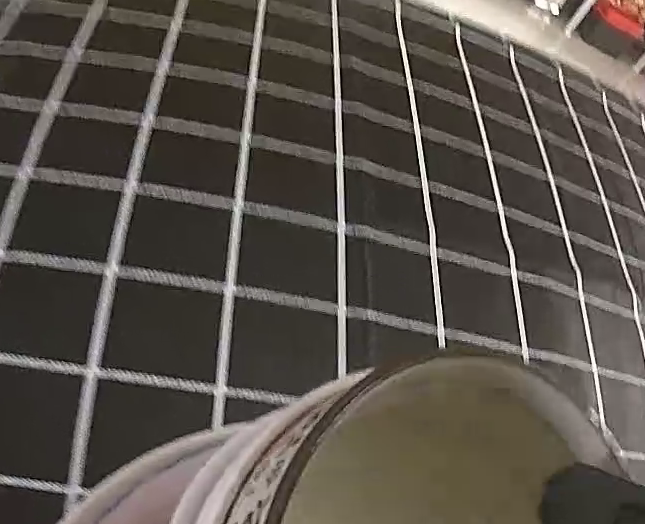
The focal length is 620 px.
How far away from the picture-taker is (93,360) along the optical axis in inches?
7.58

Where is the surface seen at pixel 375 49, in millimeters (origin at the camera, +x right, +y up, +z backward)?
(34, 132, -361)

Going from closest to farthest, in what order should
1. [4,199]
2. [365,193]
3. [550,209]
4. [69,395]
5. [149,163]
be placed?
[69,395], [4,199], [149,163], [365,193], [550,209]

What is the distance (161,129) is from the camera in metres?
0.26

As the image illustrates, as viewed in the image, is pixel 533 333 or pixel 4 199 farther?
pixel 533 333

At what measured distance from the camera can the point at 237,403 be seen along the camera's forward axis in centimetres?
20.0

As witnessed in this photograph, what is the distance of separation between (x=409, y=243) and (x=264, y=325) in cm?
8.4

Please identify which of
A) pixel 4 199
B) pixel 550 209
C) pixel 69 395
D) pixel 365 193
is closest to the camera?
pixel 69 395

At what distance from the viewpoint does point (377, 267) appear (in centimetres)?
25.8

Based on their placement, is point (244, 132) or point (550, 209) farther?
point (550, 209)

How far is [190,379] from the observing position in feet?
0.66

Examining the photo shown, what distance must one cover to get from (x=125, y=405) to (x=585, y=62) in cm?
171.0

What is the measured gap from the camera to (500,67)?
410 mm

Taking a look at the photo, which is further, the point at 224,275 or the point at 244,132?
the point at 244,132

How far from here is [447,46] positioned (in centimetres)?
39.8

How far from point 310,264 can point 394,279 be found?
0.122ft

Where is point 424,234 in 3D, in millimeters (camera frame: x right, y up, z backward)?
(46, 14, -280)

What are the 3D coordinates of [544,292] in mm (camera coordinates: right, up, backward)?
(110, -11, -292)

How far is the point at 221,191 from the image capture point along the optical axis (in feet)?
0.83

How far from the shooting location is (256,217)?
25.1 cm

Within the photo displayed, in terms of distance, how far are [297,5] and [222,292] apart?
225 mm

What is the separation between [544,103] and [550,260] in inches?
5.99

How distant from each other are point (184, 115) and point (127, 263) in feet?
0.29
